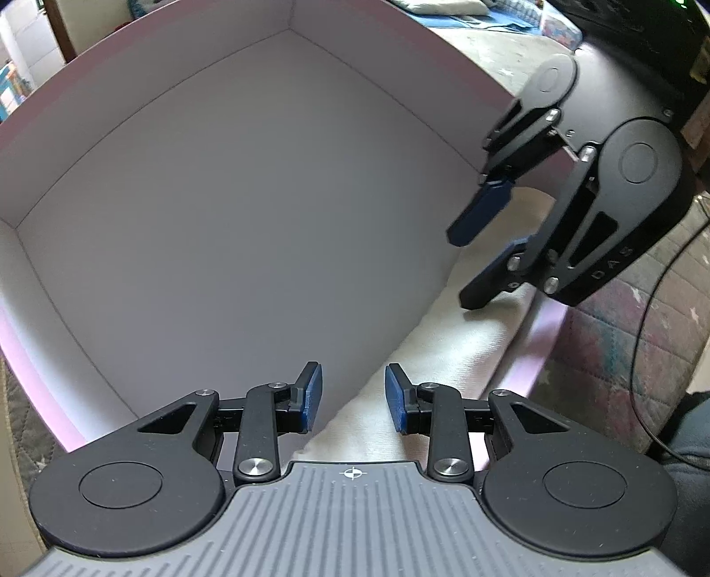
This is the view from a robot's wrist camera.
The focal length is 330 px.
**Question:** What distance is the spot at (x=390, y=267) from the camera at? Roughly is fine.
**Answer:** About 11 in

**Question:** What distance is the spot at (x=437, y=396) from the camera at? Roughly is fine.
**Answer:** About 4 in

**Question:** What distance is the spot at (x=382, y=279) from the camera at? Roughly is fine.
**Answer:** About 11 in

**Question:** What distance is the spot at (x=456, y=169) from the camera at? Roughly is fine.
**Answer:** About 13 in

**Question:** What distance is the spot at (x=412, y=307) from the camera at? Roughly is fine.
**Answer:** About 11 in

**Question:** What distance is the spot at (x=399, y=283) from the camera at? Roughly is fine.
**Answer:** About 11 in

